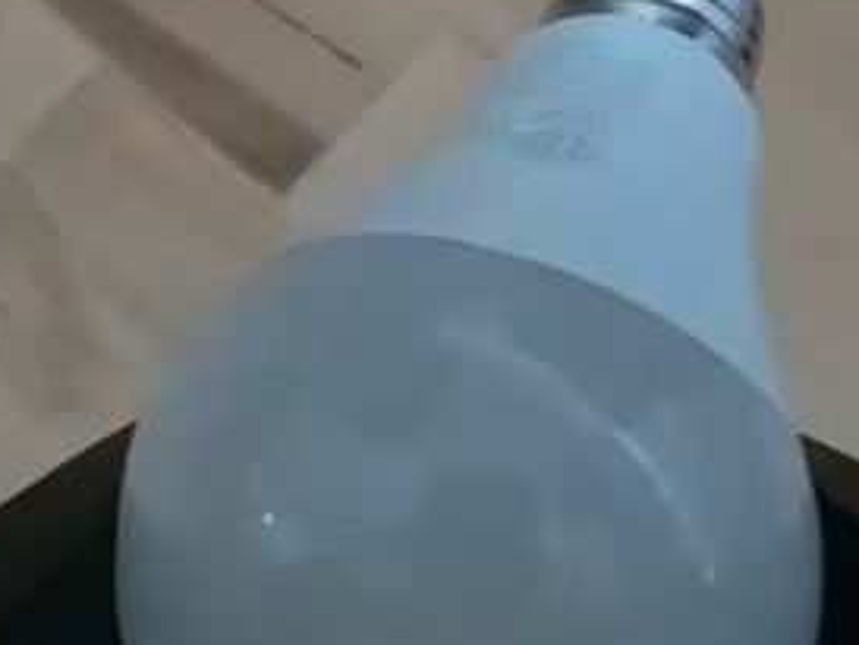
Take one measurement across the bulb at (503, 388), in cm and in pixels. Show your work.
Actual span ≈ 4.9 cm
Endpoints: (162, 388), (778, 388)
Apparent span = 778 - 162 = 616 px
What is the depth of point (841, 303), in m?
0.132
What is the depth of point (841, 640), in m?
0.082
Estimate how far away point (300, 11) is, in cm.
14.0
